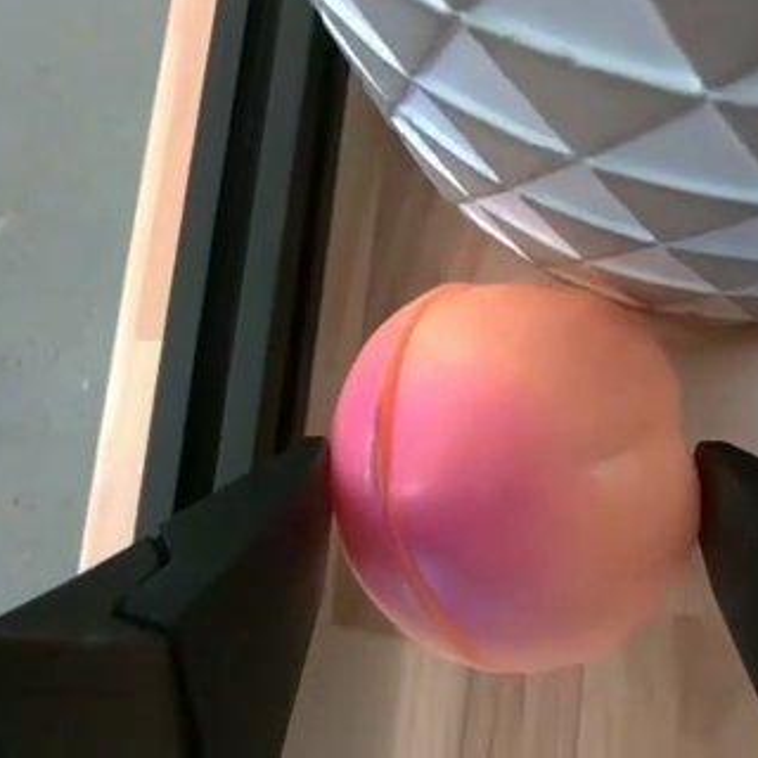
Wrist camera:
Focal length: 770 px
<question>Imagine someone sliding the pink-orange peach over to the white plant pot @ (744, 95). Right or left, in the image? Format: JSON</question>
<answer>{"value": "right"}</answer>
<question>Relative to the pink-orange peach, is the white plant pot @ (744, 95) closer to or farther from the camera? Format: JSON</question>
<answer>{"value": "closer"}</answer>
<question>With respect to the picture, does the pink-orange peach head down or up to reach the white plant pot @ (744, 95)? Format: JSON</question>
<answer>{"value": "up"}</answer>
